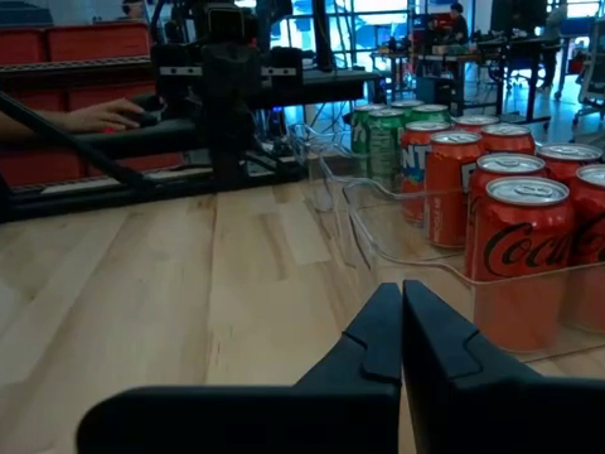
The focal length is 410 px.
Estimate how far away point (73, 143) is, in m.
0.63
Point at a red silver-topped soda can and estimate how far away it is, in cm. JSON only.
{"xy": [566, 157], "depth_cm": 34.7}
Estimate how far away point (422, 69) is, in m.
4.62
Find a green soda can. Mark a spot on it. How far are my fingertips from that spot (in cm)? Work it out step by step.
Where the fingertips would meet: at (391, 300), depth ~ 10.9 cm
Green soda can: at (387, 128), depth ~ 58.5 cm
Ahead = object depth - fingertip depth = 58.5 - 10.9 = 47.6 cm
Right of the fingertips ~ 4.1 cm
Down from the fingertips ~ -16.5 cm
Distance = sqrt(ahead**2 + right**2 + down**2) = sqrt(47.6**2 + 4.1**2 + (-16.5)**2) = 50.5 cm
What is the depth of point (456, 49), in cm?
449.6
